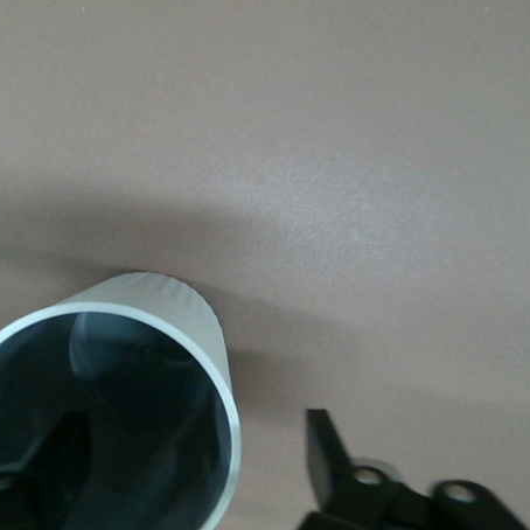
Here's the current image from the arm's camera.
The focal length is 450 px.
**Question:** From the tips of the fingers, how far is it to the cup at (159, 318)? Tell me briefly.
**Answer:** The straight-line distance between the gripper tips and the cup at (159, 318) is 53 millimeters.

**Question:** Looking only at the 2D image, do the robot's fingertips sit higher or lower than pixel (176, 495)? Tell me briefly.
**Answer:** In the 2D image, the robot's fingertips appear higher than pixel (176, 495).

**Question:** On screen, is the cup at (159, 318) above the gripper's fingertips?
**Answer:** Yes.

